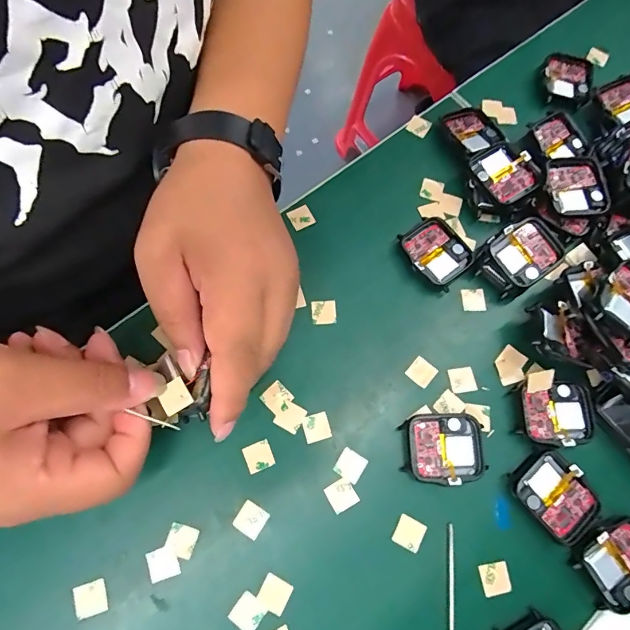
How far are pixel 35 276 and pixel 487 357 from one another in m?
0.294

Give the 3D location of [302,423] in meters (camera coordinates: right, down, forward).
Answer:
(-0.007, 0.064, 0.251)

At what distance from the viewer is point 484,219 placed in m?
0.298

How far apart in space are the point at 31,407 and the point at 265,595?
14.9cm

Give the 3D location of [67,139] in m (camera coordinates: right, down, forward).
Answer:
(-0.133, -0.095, 0.233)

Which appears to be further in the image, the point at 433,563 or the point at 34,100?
the point at 433,563

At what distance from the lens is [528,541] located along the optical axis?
0.769ft

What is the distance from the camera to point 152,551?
22.9cm

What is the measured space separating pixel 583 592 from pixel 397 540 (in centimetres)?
10.2

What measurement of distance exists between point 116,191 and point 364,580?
273mm

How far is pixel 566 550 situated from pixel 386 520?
0.326 feet

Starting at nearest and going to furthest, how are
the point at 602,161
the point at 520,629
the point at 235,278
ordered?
the point at 235,278
the point at 520,629
the point at 602,161

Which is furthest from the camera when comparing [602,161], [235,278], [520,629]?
[602,161]

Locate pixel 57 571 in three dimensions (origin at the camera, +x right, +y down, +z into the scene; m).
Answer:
(-0.136, 0.136, 0.227)

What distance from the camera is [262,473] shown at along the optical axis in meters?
0.243

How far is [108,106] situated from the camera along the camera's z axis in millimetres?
233

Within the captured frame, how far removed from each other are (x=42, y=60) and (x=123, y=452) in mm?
184

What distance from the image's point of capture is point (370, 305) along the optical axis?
27.8 cm

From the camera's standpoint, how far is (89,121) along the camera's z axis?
23.3cm

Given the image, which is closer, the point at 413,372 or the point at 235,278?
the point at 235,278

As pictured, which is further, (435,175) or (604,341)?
(435,175)

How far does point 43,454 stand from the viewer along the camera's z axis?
0.184 m

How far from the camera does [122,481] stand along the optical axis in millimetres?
197
